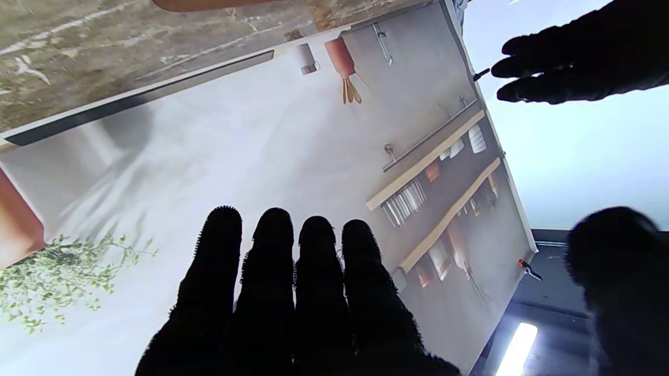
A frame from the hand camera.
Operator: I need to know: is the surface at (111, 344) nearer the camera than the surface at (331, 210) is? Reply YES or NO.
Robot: YES
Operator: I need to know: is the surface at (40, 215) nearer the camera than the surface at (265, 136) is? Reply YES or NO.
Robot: YES
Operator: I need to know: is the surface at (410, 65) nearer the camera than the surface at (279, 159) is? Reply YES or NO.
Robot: NO
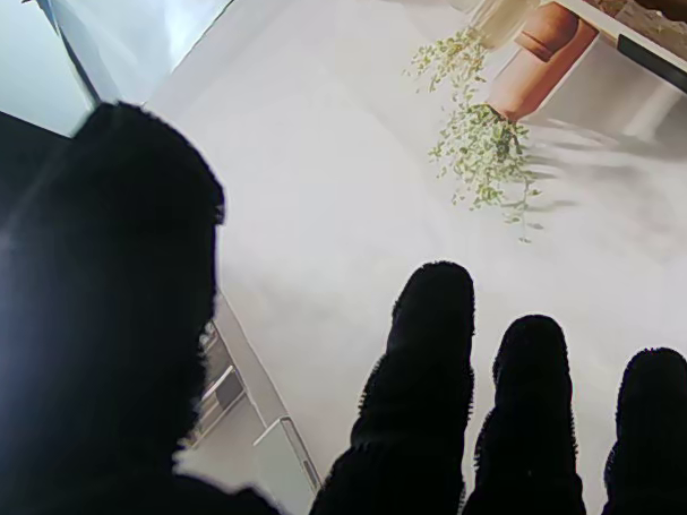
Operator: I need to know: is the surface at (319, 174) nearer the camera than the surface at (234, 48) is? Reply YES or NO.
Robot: YES
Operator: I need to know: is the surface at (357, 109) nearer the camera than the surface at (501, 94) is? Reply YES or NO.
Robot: NO
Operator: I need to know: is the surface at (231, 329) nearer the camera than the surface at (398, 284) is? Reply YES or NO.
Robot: NO
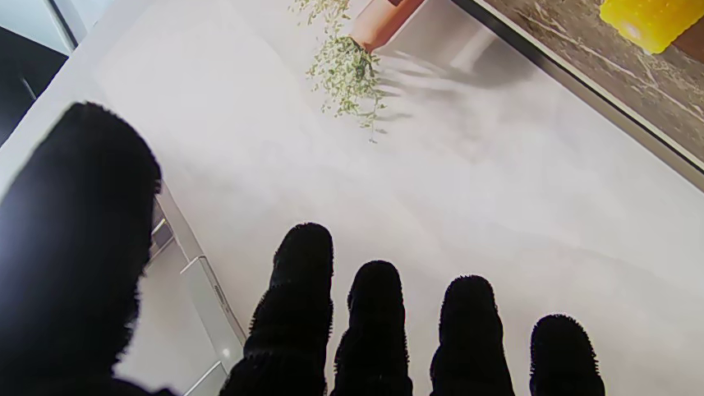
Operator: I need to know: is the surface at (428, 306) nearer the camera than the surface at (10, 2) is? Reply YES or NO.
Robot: YES
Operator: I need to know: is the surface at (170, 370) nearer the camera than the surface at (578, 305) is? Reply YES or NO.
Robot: NO
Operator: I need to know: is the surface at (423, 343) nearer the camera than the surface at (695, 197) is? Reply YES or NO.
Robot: NO
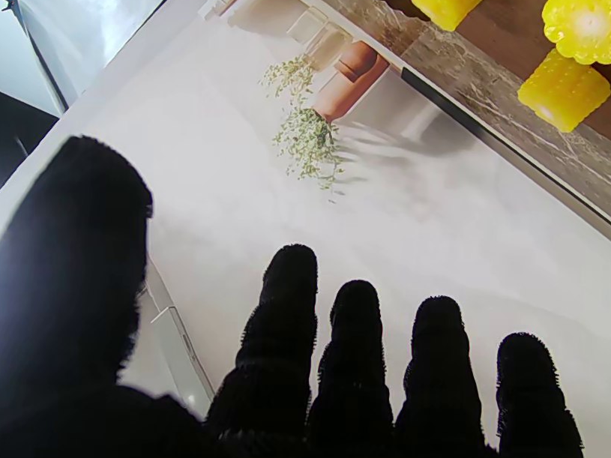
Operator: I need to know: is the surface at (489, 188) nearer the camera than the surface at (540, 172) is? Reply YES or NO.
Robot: NO
